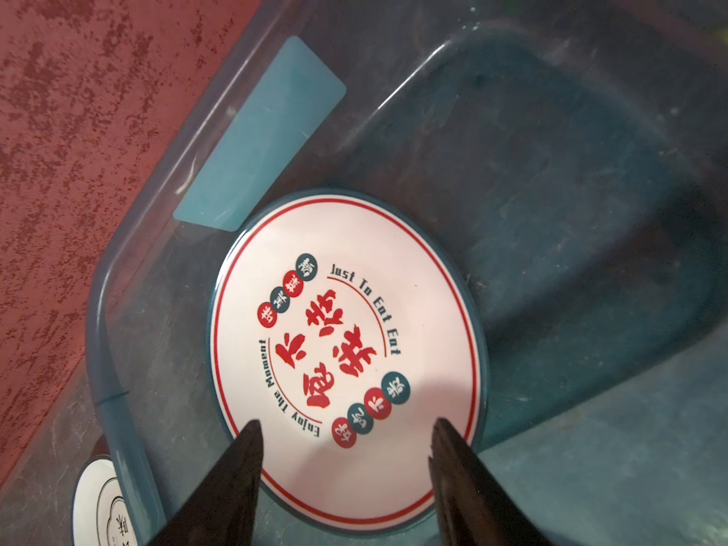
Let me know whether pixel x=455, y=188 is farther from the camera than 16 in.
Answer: no
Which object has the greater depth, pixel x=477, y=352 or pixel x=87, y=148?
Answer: pixel x=87, y=148
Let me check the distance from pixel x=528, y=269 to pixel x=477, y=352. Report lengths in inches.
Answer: 2 in
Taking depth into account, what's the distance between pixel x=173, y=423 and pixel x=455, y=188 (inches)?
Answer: 13 in
